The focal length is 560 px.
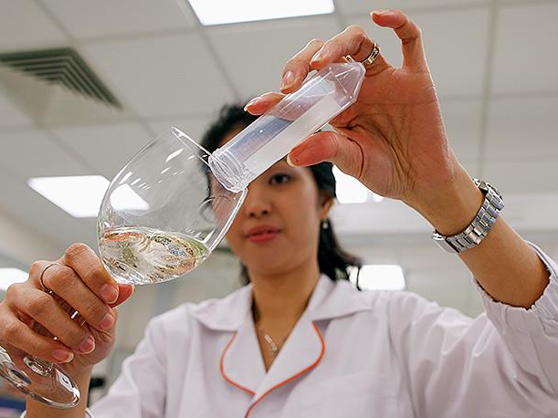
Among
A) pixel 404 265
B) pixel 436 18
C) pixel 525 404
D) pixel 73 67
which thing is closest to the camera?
pixel 525 404

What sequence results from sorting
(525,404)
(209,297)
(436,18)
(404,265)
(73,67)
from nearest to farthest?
(525,404) → (436,18) → (73,67) → (404,265) → (209,297)

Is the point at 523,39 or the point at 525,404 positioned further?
the point at 523,39

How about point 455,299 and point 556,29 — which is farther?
point 455,299

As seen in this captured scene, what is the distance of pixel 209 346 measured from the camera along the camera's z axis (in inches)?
54.2

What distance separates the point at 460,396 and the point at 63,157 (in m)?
3.71

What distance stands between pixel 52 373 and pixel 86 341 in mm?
65

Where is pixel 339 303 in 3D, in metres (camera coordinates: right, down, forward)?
(0.15, 0.23, 1.37)

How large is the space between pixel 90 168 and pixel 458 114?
269 centimetres

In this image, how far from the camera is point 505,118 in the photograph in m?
3.37

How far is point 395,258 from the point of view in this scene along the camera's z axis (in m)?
5.93

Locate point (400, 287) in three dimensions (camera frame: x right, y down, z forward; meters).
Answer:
(1.48, 0.96, 6.86)

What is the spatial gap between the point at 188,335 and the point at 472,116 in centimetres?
255

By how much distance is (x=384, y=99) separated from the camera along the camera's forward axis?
0.81 m

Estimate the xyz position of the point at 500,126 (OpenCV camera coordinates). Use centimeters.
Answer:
(136, -51, 346)

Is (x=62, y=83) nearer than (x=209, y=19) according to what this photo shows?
No

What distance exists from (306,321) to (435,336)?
31 cm

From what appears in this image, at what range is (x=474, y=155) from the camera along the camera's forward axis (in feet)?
12.6

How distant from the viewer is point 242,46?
2.80m

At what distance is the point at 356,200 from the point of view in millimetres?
4753

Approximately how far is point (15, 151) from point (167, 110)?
145cm

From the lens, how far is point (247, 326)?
4.55 feet

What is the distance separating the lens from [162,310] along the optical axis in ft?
24.0
